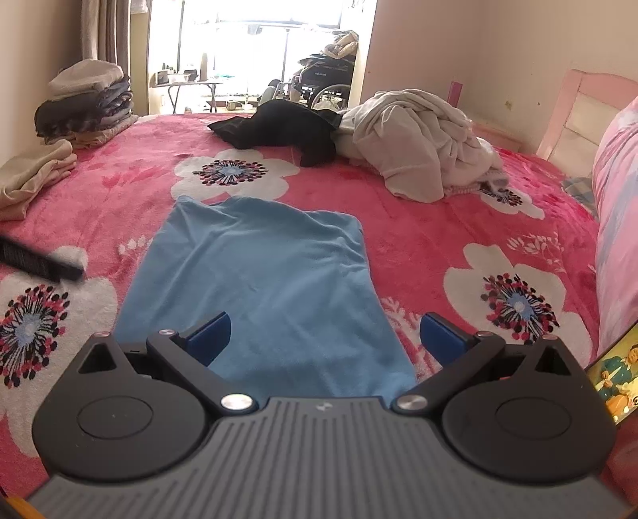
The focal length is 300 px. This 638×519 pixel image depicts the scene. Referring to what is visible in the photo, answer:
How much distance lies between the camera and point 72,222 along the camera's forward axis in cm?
32.1

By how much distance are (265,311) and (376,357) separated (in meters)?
0.096

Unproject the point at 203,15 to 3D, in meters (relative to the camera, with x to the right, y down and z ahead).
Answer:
(-1.266, -2.438, 2.220)

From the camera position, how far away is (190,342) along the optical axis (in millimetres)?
89

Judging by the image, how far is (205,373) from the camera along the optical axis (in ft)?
0.217

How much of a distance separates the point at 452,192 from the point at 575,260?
298 mm

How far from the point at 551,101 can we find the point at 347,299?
1617mm

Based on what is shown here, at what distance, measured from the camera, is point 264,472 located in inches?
1.52

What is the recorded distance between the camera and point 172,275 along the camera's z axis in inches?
10.16

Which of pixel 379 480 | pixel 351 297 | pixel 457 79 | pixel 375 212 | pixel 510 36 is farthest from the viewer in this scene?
pixel 457 79

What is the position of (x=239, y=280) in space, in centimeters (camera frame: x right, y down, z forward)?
(-7.7, 2.9, 26.4)

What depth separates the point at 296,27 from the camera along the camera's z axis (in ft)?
8.466

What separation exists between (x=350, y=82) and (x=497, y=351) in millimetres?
2302

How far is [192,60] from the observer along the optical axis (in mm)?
2226

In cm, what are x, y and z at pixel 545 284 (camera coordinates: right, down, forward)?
(33.2, 5.5, 35.3)

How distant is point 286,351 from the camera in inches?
8.15

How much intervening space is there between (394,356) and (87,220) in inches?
17.04

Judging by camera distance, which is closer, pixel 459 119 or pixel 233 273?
pixel 233 273

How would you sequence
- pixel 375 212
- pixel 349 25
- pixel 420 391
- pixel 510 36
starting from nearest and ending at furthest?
pixel 420 391 → pixel 375 212 → pixel 510 36 → pixel 349 25

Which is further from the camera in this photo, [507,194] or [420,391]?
[507,194]

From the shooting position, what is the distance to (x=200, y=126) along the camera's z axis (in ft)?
2.335

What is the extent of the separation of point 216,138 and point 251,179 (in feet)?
0.874

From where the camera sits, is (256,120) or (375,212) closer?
(375,212)
